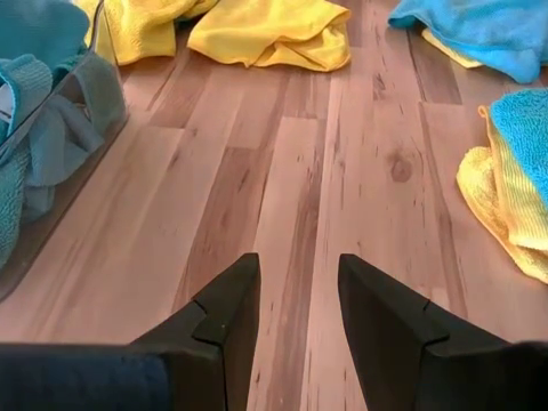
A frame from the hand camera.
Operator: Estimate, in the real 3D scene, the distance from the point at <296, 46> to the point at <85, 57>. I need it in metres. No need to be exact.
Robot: 0.23 m
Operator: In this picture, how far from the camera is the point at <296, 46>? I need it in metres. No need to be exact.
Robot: 0.42 m
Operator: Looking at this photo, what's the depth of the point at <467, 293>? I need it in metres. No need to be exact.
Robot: 0.24 m
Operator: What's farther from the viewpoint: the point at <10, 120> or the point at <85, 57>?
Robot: the point at <85, 57>
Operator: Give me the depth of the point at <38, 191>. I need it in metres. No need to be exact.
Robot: 0.26 m
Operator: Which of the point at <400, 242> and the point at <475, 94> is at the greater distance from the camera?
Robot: the point at <475, 94>
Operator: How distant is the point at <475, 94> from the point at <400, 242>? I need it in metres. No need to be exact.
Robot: 0.21 m
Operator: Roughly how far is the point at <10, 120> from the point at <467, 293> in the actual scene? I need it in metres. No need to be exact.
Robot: 0.30 m
